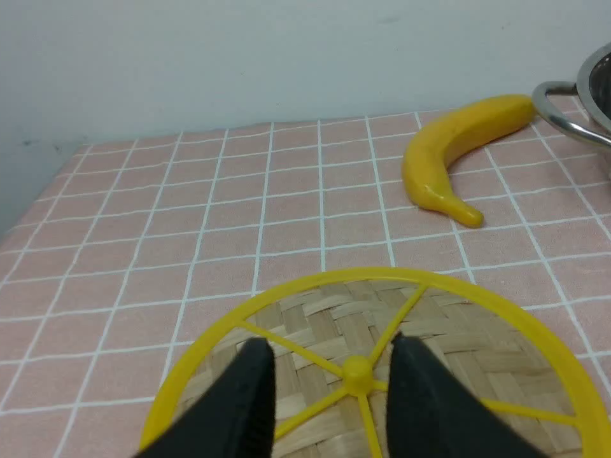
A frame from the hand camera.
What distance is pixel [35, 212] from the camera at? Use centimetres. 48.1 centimeters
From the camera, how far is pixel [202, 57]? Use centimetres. 51.8 centimeters
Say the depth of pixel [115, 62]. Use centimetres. 52.2 centimeters
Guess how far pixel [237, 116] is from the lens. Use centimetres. 55.5 centimeters
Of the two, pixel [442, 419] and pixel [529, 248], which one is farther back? Pixel [529, 248]
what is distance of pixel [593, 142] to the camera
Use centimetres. 35.1 centimeters
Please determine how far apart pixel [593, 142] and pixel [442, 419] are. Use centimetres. 32.1 centimeters
